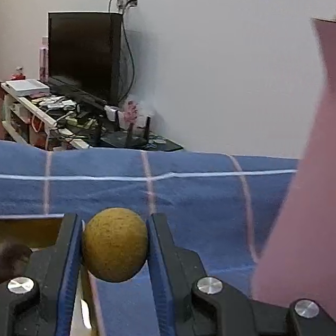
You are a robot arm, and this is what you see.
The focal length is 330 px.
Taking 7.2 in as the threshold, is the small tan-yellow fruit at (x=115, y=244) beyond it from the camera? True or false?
false

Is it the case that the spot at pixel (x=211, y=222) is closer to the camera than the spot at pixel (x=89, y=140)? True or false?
true

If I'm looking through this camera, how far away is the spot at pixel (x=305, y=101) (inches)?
38.0

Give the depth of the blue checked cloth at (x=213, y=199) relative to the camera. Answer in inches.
11.4

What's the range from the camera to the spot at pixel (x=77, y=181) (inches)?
10.8

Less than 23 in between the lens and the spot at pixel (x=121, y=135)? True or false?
false

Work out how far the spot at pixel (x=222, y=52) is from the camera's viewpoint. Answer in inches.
45.8

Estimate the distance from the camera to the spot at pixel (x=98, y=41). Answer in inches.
58.5

